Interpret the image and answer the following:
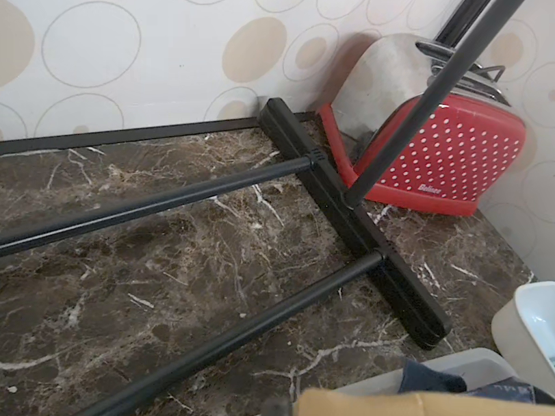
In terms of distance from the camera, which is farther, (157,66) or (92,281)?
(157,66)

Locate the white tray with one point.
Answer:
(523, 321)

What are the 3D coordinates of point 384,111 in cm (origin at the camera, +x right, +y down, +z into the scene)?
(15.4, -13.1, 64.3)

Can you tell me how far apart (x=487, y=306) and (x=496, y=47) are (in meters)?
0.449

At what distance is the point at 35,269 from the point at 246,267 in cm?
20.8

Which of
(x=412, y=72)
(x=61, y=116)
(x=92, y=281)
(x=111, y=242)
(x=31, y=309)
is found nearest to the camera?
(x=31, y=309)

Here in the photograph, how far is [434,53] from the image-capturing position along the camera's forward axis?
25.94 inches

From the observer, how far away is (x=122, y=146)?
55.8 centimetres

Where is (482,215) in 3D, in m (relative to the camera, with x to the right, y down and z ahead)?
(0.373, 0.010, 0.826)

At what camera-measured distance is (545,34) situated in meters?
0.754

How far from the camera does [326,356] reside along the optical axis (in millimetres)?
509

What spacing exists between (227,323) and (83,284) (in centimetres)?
14.1

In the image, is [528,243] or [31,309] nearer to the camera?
[31,309]

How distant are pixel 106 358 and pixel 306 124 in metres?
0.466

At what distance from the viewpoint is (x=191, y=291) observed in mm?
485

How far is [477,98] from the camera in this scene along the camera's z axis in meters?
0.610

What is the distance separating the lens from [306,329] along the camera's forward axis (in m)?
0.518

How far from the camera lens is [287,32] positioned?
0.637 meters
